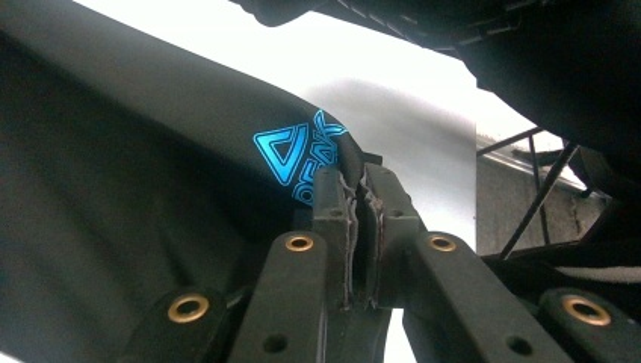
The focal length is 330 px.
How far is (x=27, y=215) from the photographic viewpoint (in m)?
0.18

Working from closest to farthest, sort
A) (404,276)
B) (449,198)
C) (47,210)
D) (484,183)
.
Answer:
(404,276) < (47,210) < (449,198) < (484,183)

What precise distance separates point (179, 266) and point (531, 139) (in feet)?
3.94

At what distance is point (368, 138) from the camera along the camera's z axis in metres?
0.27

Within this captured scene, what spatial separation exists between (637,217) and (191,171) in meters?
0.34

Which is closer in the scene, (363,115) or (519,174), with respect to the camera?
(363,115)

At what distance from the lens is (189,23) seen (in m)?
0.31

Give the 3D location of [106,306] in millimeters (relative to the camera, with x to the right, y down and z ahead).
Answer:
(-108, 63, 165)

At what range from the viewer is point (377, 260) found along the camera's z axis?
0.266 ft

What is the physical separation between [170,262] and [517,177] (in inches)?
47.73

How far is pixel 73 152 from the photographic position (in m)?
0.20

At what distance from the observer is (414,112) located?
11.74 inches

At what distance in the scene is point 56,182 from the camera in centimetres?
19.3

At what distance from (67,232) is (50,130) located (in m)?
0.07

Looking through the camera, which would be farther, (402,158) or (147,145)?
(402,158)

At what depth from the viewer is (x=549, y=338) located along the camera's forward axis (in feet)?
0.16

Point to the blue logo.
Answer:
(298,155)

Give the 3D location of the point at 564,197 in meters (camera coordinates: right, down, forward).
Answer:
(0.853, 0.054, 1.138)
